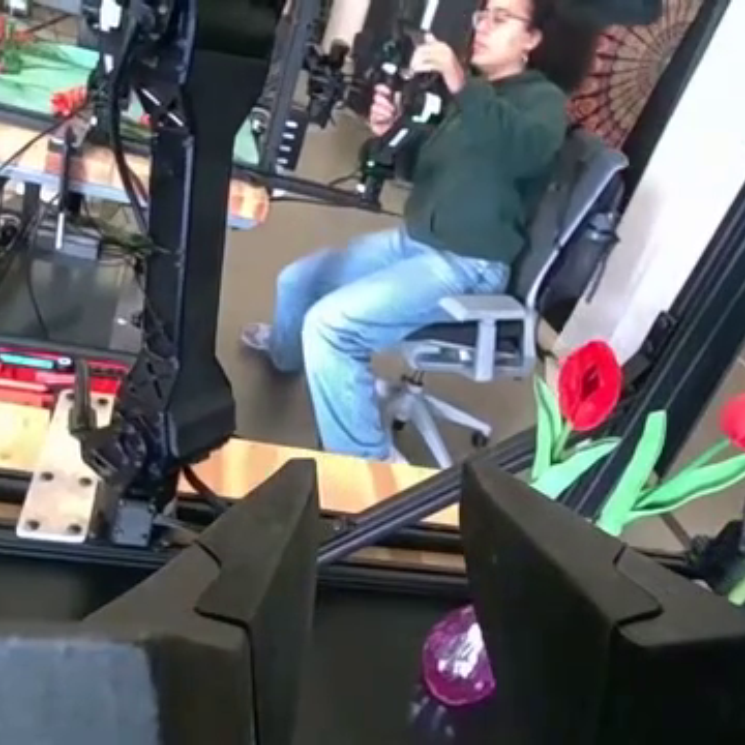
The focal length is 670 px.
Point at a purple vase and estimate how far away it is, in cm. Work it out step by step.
Position in the image: (458, 671)
Opposite edges: (441, 619), (466, 705)
Apparent size = √((466 − 441)² + (705 − 619)²) = 90 px
Actual size ≈ 6.5 cm
Depth = focal length × actual size ÷ apparent size = 670 × 6.5 ÷ 90 = 48.4 cm
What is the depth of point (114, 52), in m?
0.377
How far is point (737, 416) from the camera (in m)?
0.315
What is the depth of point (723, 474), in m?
0.338
